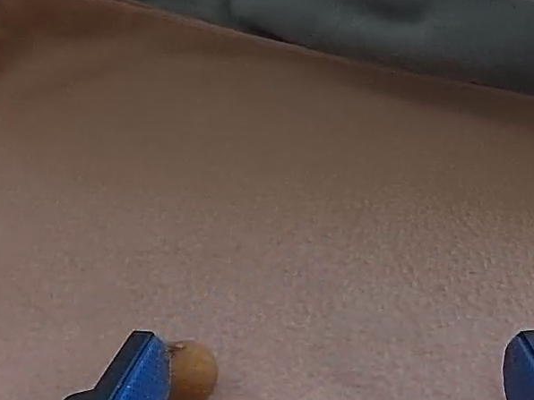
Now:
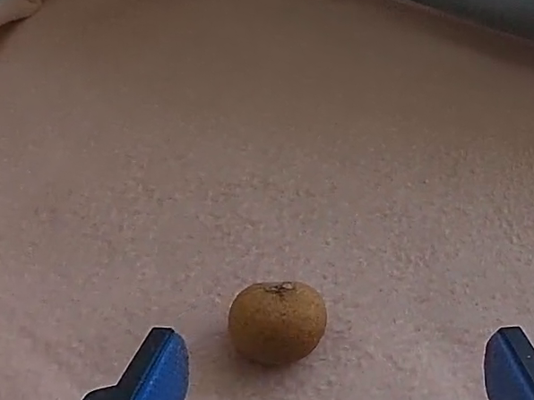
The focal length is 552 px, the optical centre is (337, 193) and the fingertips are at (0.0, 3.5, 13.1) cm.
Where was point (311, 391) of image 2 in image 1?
out of view
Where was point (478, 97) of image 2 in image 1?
[389, 145]
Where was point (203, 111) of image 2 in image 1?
[123, 183]
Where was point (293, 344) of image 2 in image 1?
[186, 396]
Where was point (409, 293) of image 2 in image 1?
[304, 343]
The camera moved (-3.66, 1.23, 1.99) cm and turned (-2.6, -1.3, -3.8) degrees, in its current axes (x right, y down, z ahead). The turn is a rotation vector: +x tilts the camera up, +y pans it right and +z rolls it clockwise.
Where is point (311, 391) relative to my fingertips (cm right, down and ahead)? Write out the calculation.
Same point in image 1: out of view, so can't triangulate
Depth by eye ≈ 15.4 cm
Right of the camera ≈ -0.8 cm
Down from the camera ≈ 5.8 cm
From the fingertips = (right, down, depth) − fingertips = (-0.8, 5.8, 15.4) − (0.0, 3.5, 13.1) = (-0.8, 2.3, 2.3) cm
Between the fingers? no
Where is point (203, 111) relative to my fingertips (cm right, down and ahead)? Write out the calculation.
Same point in image 1: (123, 183)
Lens distortion: too large to triangulate
Depth by eye ≈ 22.0 cm
Right of the camera ≈ -5.5 cm
Down from the camera ≈ -3.4 cm
From the fingertips = (right, down, depth) − fingertips = (-5.5, -3.4, 22.0) − (0.0, 3.5, 13.1) = (-5.5, -6.9, 8.9) cm
Between the fingers? no
